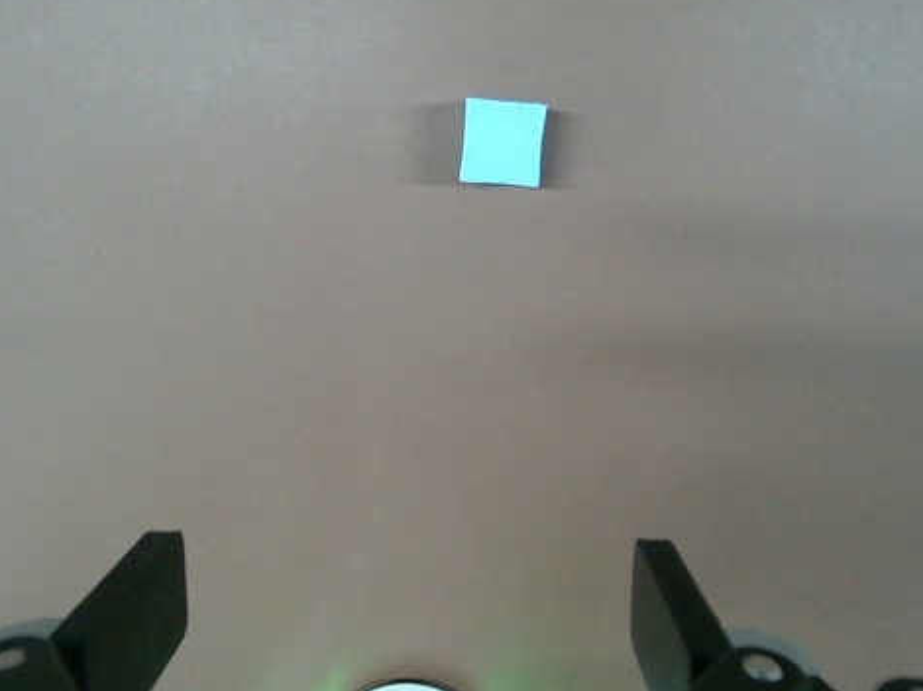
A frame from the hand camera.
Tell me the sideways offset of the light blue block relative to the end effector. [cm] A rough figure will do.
4 centimetres to the right.
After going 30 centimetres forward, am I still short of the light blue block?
Yes.
